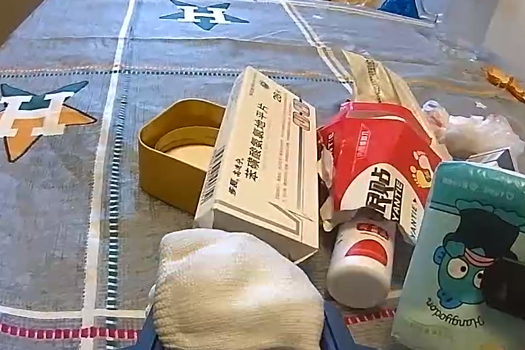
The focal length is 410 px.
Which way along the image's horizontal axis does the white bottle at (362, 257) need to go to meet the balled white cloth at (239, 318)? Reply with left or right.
left
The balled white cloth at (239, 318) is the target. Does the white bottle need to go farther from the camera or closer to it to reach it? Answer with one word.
closer
